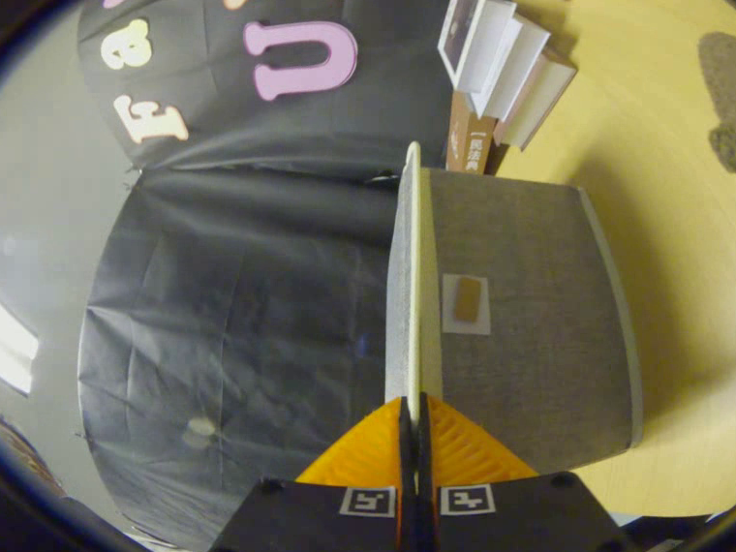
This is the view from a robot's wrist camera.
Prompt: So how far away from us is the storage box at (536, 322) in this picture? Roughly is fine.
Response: 7 in

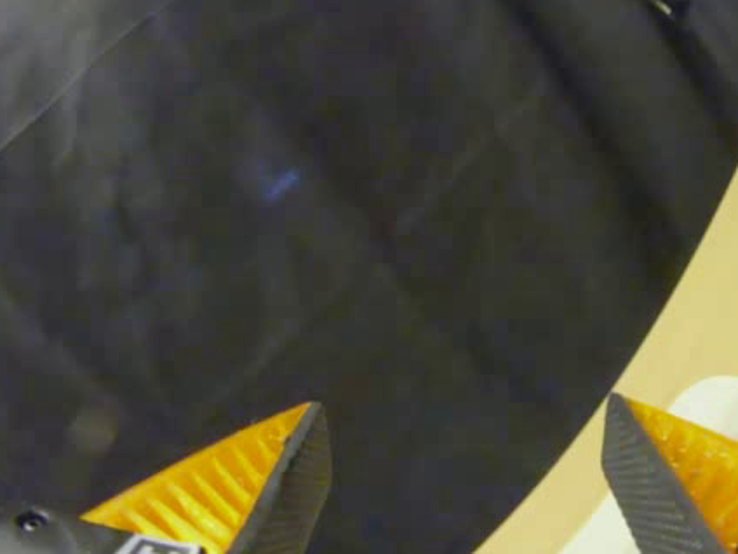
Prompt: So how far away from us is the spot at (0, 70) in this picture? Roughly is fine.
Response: 20 in

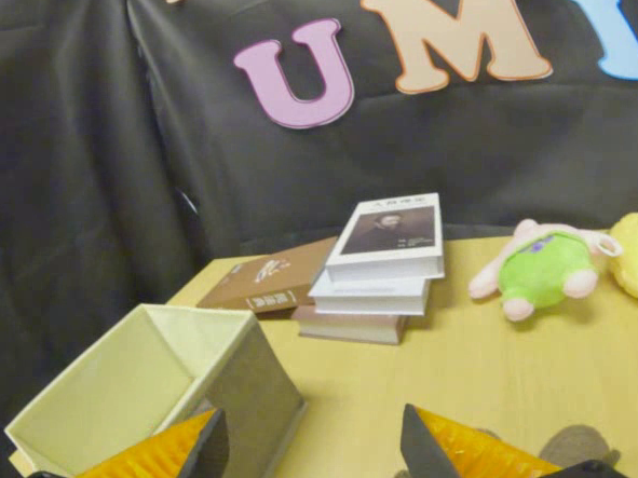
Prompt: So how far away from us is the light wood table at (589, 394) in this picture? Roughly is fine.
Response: 10 in

